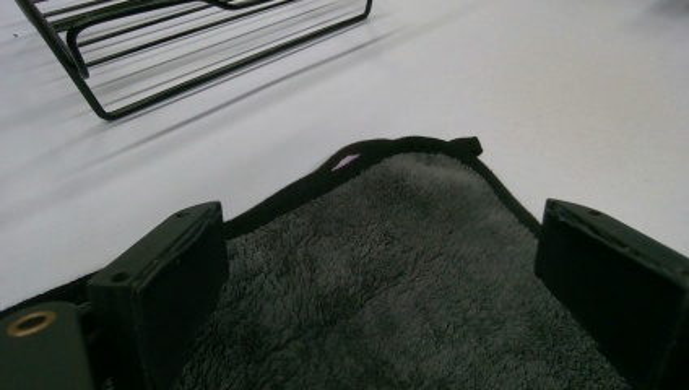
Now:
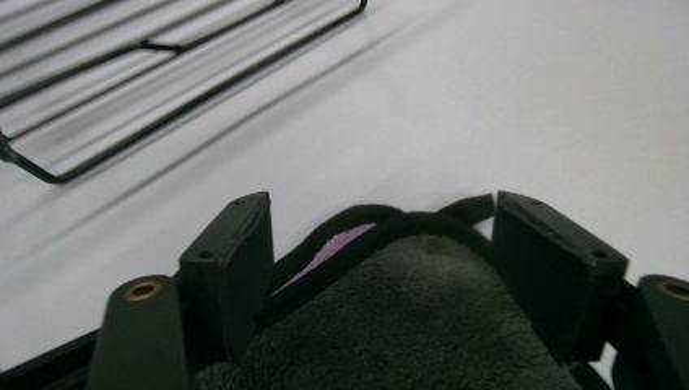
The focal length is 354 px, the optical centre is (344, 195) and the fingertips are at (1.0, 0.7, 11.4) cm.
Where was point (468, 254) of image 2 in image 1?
[460, 165]
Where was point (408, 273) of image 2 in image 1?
[411, 173]
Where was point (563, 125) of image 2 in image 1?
[533, 103]
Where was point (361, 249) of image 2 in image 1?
[371, 158]
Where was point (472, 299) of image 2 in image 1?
[464, 194]
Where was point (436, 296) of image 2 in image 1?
[434, 190]
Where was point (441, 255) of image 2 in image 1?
[437, 167]
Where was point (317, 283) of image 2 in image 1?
[335, 181]
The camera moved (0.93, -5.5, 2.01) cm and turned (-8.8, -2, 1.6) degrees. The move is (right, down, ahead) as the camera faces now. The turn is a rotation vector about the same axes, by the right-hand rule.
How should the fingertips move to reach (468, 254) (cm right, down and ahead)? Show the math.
Match in image 1: (460, 165)
Lens distortion: small
Without the rotation = (460, 165) rotated by (8.8, 2, -1.6) degrees = (475, 105)
Shift in y = 105 - 254 = -149 px
Pixels from centre = 105 - 195 = -90 px
Depth = (focal length × move down - pixels from centre × move ahead) / shift = (354 × (-5.5) - (-90) × 2.01) / (-149) = (-1947 - (-180.9)) / (-149) = -1766.1 / (-149) = 11.9 cm
Right of the camera = (x - centre x) × depth / focal length = (468 - 344) × 11.9 / 354 = 4.2 cm
Down from the camera = (y - centre y) × depth / focal length = (254 - 195) × 11.9 / 354 = 2.0 cm
Offset = (right, down, depth) - fingertips = (4.2, 2.0, 11.9) - (1.0, 0.7, 11.4) = (3.2, 1.3, 0.5) cm
Would the fingertips close on that exact spot? maybe
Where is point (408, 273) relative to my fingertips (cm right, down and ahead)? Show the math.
Match in image 1: (411, 173)
Lens distortion: small
Without the rotation = (411, 173) rotated by (8.8, 2, -1.6) degrees = (424, 115)
Shift in y = 115 - 273 = -158 px
Pixels from centre = 115 - 195 = -80 px
Depth = (focal length × move down - pixels from centre × move ahead) / shift = (354 × (-5.5) - (-80) × 2.01) / (-158) = (-1947 - (-160.8)) / (-158) = -1786.2 / (-158) = 11.3 cm
Right of the camera = (x - centre x) × depth / focal length = (408 - 344) × 11.3 / 354 = 2.0 cm
Down from the camera = (y - centre y) × depth / focal length = (273 - 195) × 11.3 / 354 = 2.5 cm
Offset = (right, down, depth) - fingertips = (2.0, 2.5, 11.3) - (1.0, 0.7, 11.4) = (1.0, 1.8, -0.1) cm
Would the fingertips close on that exact spot? maybe
